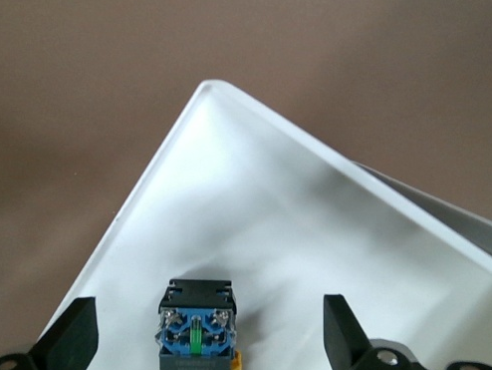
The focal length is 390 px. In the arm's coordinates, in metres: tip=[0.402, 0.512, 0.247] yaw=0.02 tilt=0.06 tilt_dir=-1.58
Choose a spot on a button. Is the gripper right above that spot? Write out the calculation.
Button: at (198, 329)
Spot straight below the gripper: (213, 266)
Error right in the picture ≈ -0.006 m
Error up in the picture ≈ -0.018 m
Picture right, in the arm's axes = (cos(yaw), sin(yaw)) = (cos(0.02), sin(0.02)) = (1.000, 0.020)
Picture up, in the arm's axes = (-sin(yaw), cos(yaw)) = (-0.020, 1.000)
Move = error right × picture right + error up × picture up = -0.006 × (1.000, 0.020) + (-0.018) × (-0.020, 1.000) = (-0.006, -0.018) m
Goal = tip + move = (0.402, 0.512) + (-0.006, -0.018) = (0.396, 0.494) m
Length of the move = √((-0.006)² + (-0.018)²) = 0.019 m
Lined up (within 0.02 m)? 0.019 < 0.02, so yes
